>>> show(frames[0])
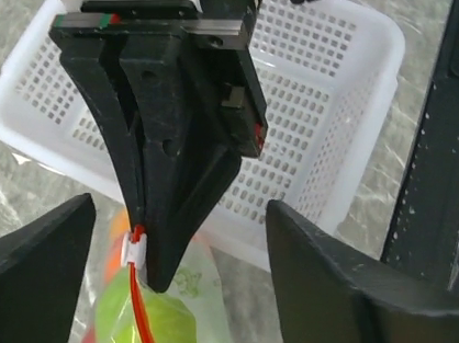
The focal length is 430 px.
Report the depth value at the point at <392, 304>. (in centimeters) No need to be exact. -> About 7 centimeters from the camera.
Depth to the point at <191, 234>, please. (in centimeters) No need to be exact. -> The camera is 22 centimeters from the point at <191, 234>.
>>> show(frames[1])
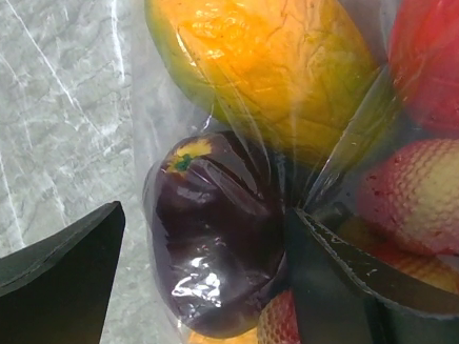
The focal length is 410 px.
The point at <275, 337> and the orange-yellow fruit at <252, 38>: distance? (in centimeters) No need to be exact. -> 10 centimeters or so.
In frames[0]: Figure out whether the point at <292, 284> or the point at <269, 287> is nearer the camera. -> The closer one is the point at <292, 284>.
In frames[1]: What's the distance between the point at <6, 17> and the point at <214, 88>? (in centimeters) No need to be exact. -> Approximately 15 centimeters.
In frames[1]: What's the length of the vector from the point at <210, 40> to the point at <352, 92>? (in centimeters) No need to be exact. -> Approximately 5 centimeters.
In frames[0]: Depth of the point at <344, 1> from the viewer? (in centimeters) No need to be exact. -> Looks like 42 centimeters.
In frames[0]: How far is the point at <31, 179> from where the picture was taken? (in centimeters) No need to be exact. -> Close to 49 centimeters.
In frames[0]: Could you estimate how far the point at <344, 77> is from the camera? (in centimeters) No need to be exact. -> Roughly 47 centimeters.
